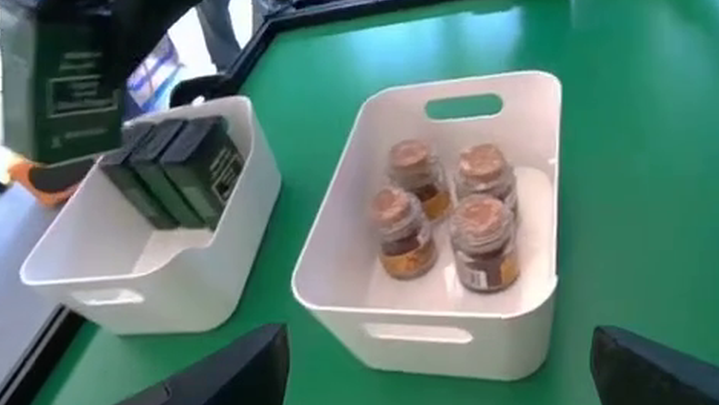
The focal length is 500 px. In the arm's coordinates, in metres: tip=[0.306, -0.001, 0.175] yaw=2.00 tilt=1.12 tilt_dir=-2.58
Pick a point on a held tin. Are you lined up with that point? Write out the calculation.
Held tin: at (62, 74)
Where the gripper would land, going straight down: below the image
Gap right in the image ≈ -0.177 m
Gap up in the image ≈ 0.183 m
Image right, in the arm's axes = (cos(yaw), sin(yaw)) = (cos(2.00), sin(2.00)) = (-0.416, 0.909)
Image up, in the arm's axes = (-sin(yaw), cos(yaw)) = (-0.909, -0.416)
Move = gap right × image right + gap up × image up = -0.177 × (-0.416, 0.909) + 0.183 × (-0.909, -0.416) = (-0.093, -0.237) m
Target = tip + move = (0.306, -0.001) + (-0.093, -0.237) = (0.213, -0.238) m
Length of the move = √((-0.093)² + (-0.237)²) = 0.255 m
Lined up (within 0.02 m)? 0.255 ≥ 0.02, so no
